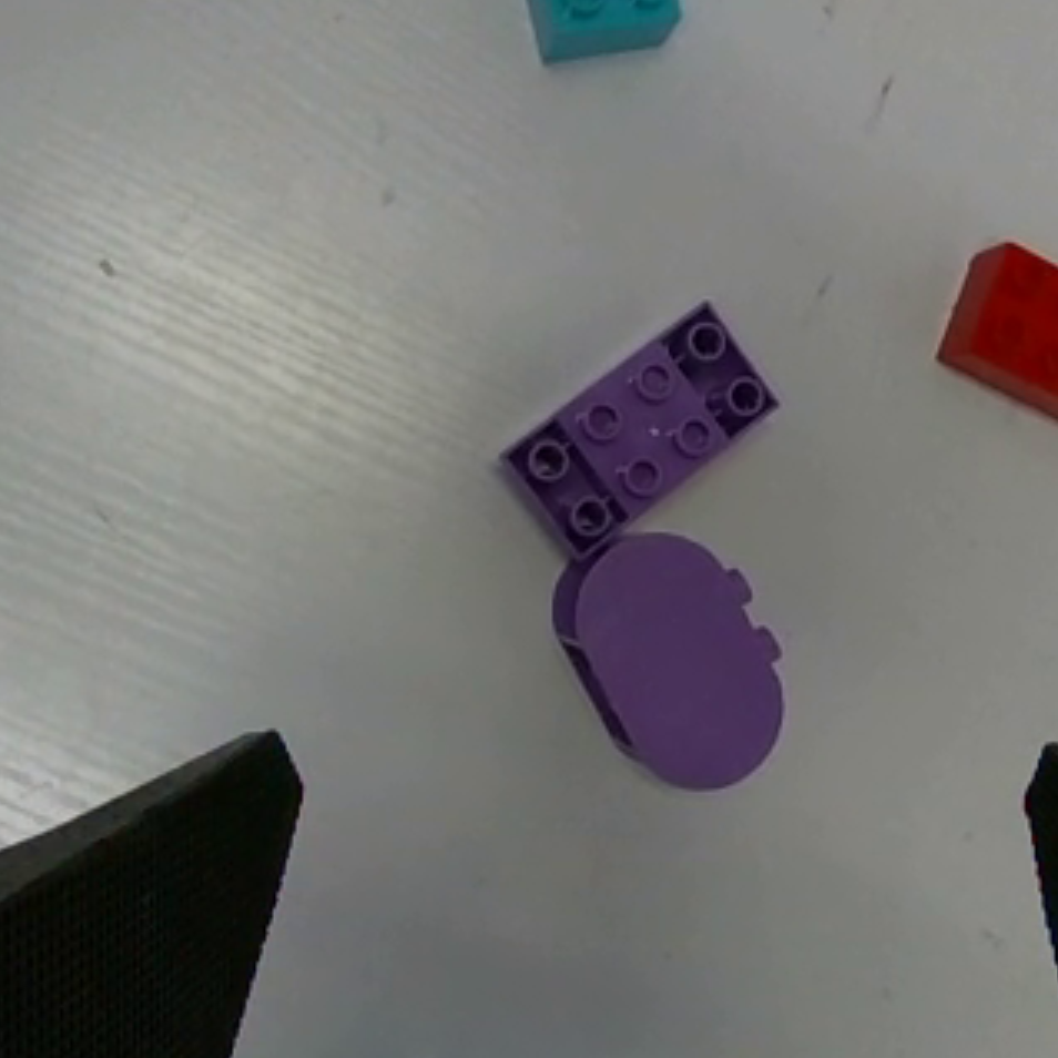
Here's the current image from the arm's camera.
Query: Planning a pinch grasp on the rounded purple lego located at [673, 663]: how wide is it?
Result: 4.1 cm
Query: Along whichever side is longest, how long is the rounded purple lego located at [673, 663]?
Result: 6.4 cm
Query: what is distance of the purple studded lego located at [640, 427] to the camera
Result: 30.7 cm
